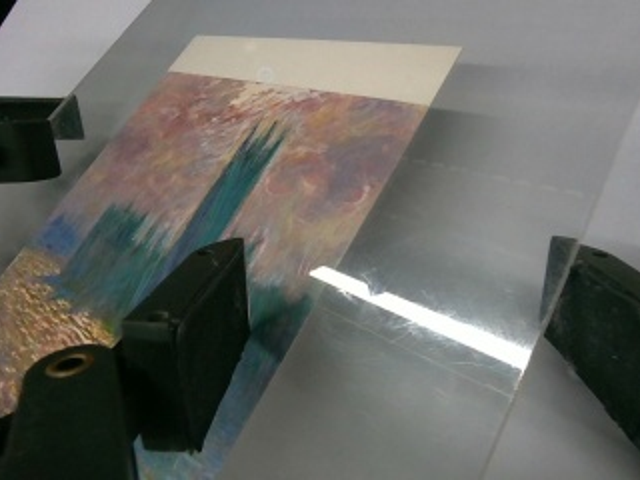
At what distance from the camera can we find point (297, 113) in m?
0.139

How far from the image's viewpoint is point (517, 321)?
0.074 m

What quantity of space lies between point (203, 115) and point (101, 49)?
19.9cm

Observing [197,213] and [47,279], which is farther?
[47,279]

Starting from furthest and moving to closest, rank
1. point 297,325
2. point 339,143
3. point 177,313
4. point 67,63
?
point 67,63
point 339,143
point 297,325
point 177,313

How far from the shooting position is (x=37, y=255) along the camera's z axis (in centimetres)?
16.8

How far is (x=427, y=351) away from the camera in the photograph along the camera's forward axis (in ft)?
0.290

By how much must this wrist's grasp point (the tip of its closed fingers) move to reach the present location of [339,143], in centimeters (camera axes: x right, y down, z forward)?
(-1.3, -3.4, 1.2)

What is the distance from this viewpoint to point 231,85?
6.49 inches

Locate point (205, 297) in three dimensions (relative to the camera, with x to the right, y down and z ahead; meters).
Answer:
(-0.018, 0.009, 0.072)

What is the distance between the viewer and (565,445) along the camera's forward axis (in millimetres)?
100

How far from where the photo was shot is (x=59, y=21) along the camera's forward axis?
0.363 m

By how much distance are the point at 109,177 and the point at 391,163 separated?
115 millimetres

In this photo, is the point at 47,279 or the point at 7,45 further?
the point at 7,45

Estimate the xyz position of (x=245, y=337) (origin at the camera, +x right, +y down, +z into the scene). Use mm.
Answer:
(-15, 20, 90)

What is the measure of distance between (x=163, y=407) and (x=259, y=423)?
0.020 meters

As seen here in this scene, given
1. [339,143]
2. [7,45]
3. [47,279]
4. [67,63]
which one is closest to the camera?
[339,143]

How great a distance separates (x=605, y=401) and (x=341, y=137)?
0.293 feet

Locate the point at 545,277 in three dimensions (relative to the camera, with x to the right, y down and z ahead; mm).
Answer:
(42, 7, 78)

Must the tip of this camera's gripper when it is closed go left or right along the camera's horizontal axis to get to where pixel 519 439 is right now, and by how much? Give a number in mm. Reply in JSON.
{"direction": "right", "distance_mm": 32}

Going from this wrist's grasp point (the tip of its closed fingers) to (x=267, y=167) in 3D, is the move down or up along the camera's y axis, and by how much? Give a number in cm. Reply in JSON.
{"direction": "up", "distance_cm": 2.8}

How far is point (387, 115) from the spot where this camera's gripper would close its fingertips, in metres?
0.042

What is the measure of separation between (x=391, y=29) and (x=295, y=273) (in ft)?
0.389

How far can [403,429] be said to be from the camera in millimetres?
70

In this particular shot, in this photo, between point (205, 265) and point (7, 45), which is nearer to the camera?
point (205, 265)

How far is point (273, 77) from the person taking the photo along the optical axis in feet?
0.507
